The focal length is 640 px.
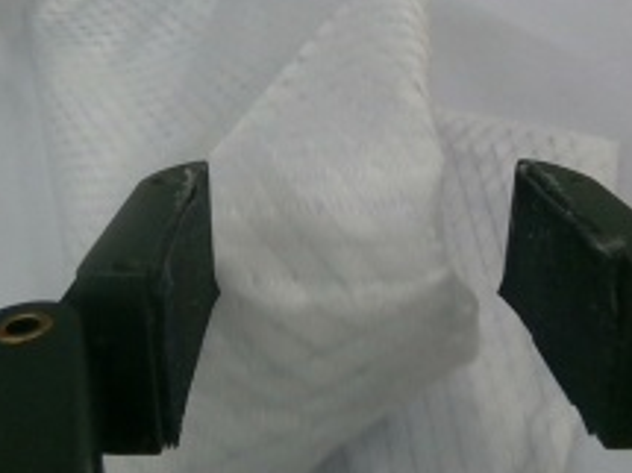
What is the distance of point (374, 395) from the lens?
5.76 inches

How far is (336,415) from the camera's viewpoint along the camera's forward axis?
146mm

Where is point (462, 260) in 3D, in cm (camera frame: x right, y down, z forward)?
(4.4, 0.7, 19.2)

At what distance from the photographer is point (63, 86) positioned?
0.261m

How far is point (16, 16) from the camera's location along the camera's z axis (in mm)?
290

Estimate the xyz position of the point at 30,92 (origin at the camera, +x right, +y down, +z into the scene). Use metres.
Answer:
(-0.120, -0.061, 0.265)

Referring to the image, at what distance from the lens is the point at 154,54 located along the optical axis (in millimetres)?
255

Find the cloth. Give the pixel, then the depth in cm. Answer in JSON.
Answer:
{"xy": [336, 265], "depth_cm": 13.9}

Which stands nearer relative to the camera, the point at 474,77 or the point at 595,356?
the point at 595,356

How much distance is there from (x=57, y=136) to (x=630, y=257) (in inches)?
8.89

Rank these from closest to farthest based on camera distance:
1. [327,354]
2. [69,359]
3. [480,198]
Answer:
[69,359] < [327,354] < [480,198]

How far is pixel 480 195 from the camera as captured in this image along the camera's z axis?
20.0cm

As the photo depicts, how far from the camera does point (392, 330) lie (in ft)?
0.452

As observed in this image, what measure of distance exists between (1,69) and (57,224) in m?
0.094

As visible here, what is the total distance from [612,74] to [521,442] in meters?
0.123

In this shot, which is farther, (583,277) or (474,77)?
(474,77)

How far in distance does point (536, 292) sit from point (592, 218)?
0.016 m

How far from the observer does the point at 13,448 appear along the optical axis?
0.182 feet
